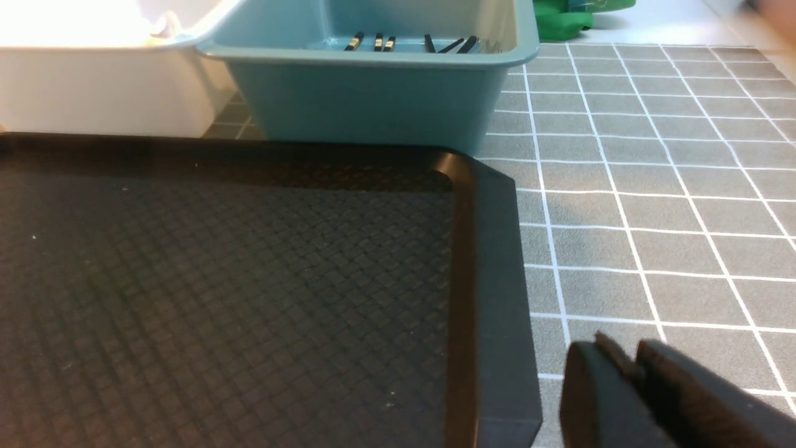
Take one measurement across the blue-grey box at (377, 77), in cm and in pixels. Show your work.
Real span: about 18.2 cm
Opposite edges: (232, 77), (505, 77)
Span in the image = 505 - 232 = 273 px
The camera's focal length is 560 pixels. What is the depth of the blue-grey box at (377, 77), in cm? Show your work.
Distance = focal length * real span / span in the image = 560 * 18.2 / 273 = 37.3 cm
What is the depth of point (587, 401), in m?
0.091
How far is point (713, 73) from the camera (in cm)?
56.7
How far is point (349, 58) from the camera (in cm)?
35.3
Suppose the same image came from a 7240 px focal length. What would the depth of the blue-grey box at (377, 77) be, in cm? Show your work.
Distance = focal length * real span / span in the image = 7240 * 18.2 / 273 = 482.7 cm
